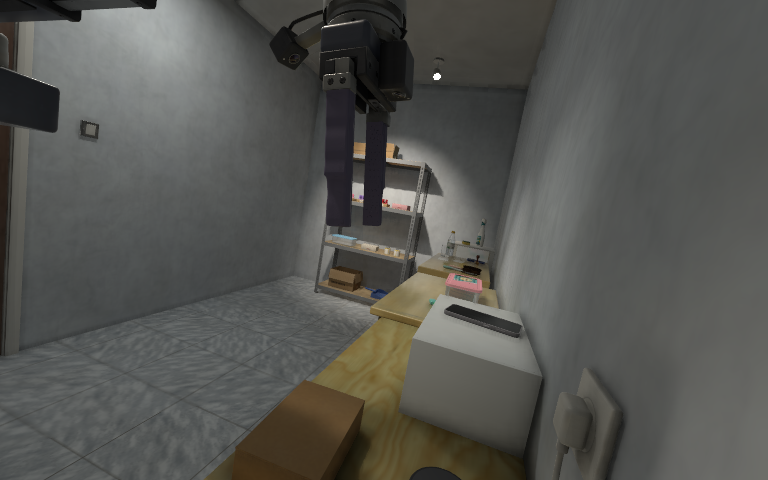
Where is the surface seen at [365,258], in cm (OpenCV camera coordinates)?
(-22.4, 22.4, 377.2)

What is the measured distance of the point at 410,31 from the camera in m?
2.48

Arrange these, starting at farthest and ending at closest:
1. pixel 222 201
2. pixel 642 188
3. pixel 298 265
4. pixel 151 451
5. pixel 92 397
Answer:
1. pixel 298 265
2. pixel 222 201
3. pixel 92 397
4. pixel 151 451
5. pixel 642 188

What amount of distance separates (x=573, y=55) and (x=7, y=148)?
2423mm

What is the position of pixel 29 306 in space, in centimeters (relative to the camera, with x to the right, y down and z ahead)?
(-191.9, 36.0, 168.7)

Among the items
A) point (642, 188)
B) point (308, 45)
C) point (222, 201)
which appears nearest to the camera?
point (308, 45)

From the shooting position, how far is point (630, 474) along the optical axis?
0.24 metres

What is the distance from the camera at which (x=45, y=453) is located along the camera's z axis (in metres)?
1.15

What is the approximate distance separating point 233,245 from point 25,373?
1.62 metres

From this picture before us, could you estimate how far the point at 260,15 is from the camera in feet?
8.64

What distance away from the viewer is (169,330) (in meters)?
2.17

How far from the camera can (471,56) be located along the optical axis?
8.837ft

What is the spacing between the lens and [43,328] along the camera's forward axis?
69.36 inches

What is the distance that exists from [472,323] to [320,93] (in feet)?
12.61

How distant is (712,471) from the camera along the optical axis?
16.8 cm

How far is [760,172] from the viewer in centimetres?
17.8

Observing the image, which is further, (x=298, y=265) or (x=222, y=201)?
(x=298, y=265)

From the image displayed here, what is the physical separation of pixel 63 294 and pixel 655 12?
8.834 ft

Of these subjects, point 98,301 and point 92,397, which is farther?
point 98,301

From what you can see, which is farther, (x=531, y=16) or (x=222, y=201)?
(x=222, y=201)

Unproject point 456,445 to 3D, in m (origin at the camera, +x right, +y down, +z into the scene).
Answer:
(0.123, 0.348, 0.528)

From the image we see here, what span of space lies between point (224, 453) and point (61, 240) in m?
1.53

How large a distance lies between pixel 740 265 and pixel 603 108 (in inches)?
16.48
